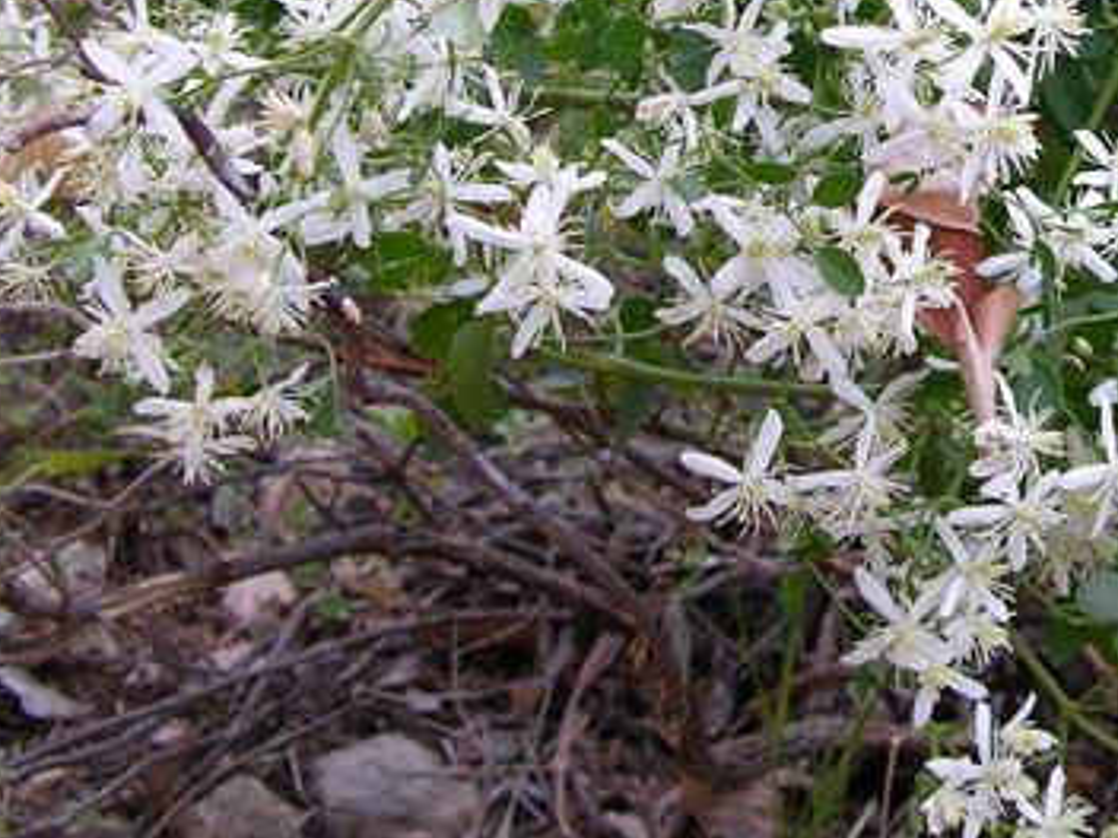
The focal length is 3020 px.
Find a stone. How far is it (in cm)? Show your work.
Pixel: (395, 795)
Opposite edges: (316, 772), (481, 817)
Span in the image = sqrt((481 - 316)^2 + (817 - 772)^2) = 171 px
True span: about 4.4 cm
Distance from the camera = focal length * true span / span in the image = 3020 * 4.4 / 171 = 77.7 cm
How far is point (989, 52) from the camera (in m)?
0.55
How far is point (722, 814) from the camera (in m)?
0.76
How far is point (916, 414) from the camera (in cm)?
59.1
